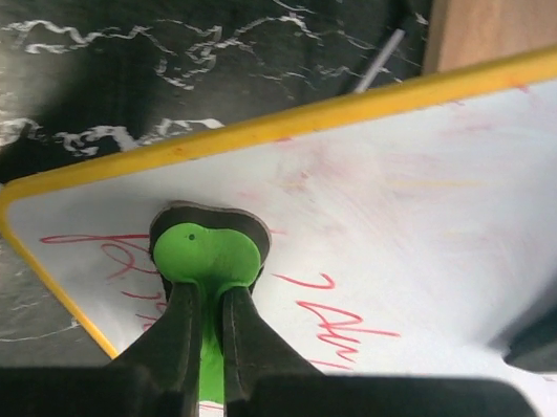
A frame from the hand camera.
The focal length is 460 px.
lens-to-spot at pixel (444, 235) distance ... 13.2 cm
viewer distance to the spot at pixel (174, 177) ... 12.7 cm
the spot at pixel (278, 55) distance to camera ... 24.5 cm
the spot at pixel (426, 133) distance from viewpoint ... 11.3 cm
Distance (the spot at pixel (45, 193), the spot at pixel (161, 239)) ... 4.4 cm
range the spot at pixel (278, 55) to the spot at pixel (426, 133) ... 15.1 cm
